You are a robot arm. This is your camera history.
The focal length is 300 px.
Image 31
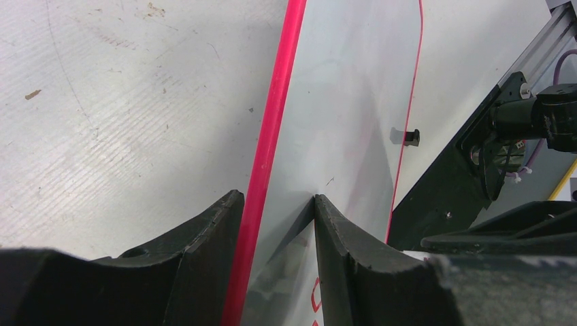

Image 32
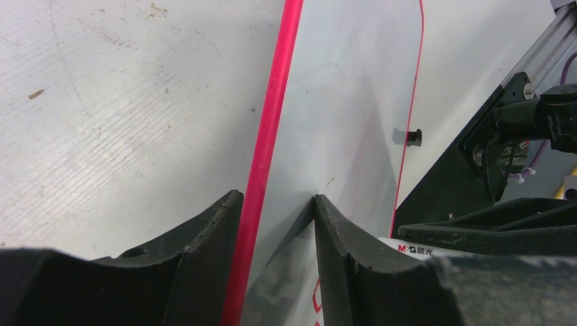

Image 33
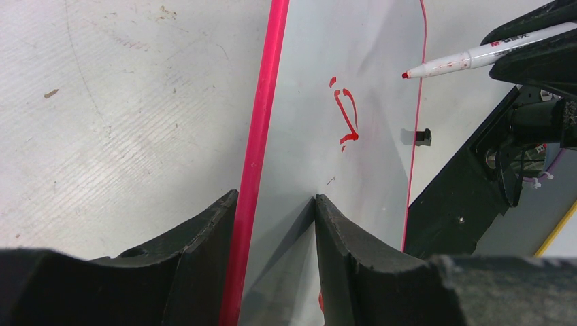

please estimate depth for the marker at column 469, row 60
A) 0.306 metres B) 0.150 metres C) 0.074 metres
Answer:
B) 0.150 metres
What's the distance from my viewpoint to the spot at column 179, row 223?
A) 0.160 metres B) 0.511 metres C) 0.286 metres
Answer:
C) 0.286 metres
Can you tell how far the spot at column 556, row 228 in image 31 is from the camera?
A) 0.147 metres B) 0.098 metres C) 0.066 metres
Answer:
A) 0.147 metres
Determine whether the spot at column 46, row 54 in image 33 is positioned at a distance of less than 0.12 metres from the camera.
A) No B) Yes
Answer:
A) No
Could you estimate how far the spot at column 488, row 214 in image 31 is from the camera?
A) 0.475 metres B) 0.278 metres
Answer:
A) 0.475 metres
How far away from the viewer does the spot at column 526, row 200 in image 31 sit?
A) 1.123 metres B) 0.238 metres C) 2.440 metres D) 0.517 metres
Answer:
D) 0.517 metres
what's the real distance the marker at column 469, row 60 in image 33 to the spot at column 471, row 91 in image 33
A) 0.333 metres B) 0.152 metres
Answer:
A) 0.333 metres
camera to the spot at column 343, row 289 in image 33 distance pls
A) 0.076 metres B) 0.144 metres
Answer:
A) 0.076 metres
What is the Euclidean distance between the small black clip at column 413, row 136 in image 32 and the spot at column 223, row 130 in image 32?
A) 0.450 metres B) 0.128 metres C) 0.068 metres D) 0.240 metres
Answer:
D) 0.240 metres
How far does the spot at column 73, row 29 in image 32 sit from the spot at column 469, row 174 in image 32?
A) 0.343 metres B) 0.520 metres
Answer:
B) 0.520 metres
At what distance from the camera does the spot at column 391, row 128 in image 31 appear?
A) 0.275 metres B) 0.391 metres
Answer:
A) 0.275 metres
